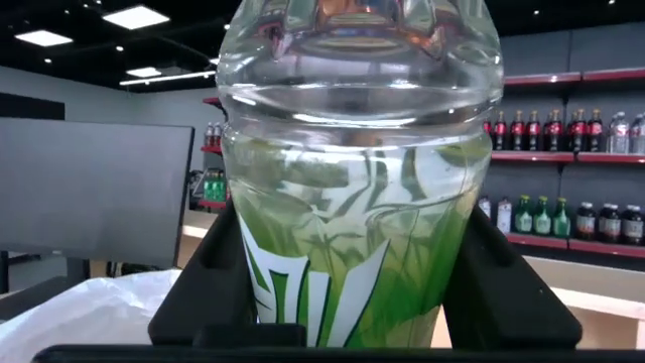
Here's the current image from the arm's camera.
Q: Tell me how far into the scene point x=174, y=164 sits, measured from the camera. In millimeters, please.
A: It's about 648 mm away.
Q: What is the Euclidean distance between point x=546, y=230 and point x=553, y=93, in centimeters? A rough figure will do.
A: ~66 cm
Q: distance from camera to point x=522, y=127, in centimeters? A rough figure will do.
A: About 159 cm.
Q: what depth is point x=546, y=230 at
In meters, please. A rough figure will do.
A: About 1.52 m from the camera.
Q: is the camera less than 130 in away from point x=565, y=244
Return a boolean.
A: True
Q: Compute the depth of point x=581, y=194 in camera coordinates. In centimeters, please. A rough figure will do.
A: Roughly 159 cm.
